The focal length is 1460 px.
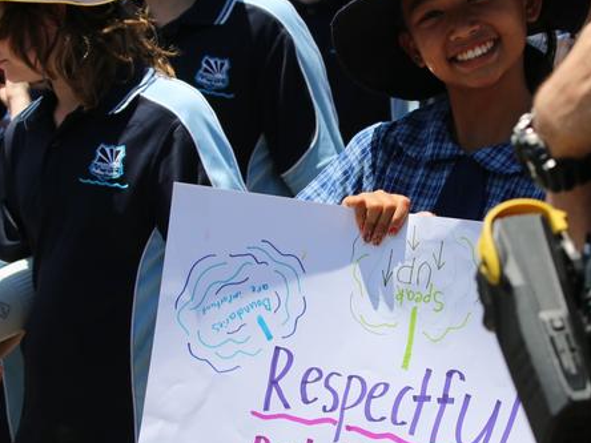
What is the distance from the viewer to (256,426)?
3015mm

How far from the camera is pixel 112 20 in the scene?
370cm

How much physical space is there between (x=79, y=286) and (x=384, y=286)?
849 millimetres

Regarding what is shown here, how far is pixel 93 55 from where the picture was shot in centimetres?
363

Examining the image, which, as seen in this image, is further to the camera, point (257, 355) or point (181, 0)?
point (181, 0)

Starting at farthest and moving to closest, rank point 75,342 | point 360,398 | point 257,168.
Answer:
point 257,168
point 75,342
point 360,398

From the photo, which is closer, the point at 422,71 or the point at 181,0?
the point at 422,71

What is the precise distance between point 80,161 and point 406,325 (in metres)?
1.01

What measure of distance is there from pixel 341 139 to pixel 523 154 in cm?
228

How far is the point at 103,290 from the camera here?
136 inches

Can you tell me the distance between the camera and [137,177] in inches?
136

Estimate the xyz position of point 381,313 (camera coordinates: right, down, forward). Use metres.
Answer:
(0.17, 0.19, 2.96)

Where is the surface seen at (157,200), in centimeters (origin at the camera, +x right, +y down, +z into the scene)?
(-33, -5, 347)

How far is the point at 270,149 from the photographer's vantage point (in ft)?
13.9

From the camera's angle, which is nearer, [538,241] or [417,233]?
[538,241]

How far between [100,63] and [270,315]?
0.93 metres

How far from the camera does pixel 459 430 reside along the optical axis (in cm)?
288

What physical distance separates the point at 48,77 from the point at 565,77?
1.89 metres

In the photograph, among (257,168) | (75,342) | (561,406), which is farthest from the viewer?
(257,168)

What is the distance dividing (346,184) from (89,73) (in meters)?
0.78

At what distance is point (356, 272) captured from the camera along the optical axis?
3.01 meters

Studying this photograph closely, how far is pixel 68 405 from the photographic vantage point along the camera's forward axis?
138 inches

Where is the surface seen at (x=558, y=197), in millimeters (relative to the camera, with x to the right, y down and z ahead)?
(390, -36, 2166)
